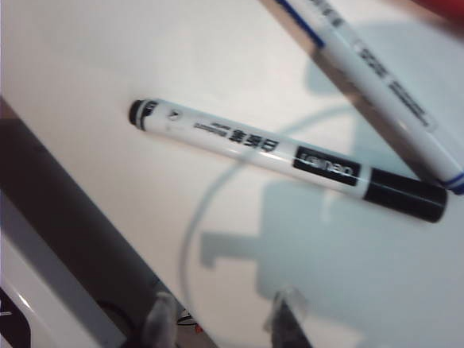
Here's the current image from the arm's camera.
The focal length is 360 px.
Q1. In this image, how far are the gripper's fingertips from the blue-capped marker at (334, 37)?
A1. Roughly 10 centimetres.

